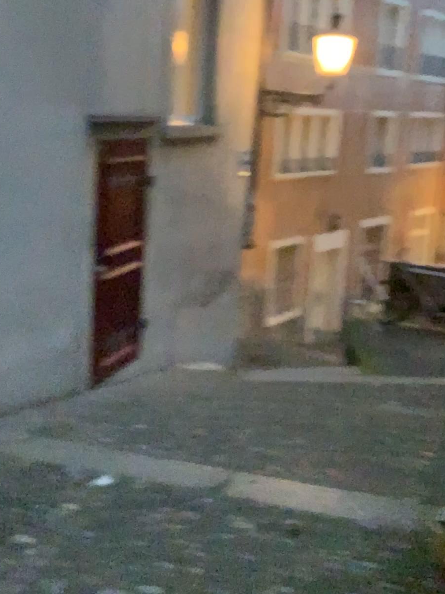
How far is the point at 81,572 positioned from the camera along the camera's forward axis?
2.82 metres

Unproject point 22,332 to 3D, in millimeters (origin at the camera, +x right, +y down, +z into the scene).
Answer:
(-1220, 214, 4876)

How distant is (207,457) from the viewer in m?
4.53

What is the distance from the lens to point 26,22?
4.37 m

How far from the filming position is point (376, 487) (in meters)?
4.19

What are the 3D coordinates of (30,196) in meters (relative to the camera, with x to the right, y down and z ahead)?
(-1.17, -0.61, 4.77)

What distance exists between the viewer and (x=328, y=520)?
3.55m

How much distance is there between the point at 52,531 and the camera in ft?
10.4

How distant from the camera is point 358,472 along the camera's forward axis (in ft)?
14.7

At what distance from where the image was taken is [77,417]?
193 inches

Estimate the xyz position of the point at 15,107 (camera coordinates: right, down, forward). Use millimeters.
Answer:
(-1188, -1085, 4467)

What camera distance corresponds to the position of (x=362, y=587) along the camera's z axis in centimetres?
287
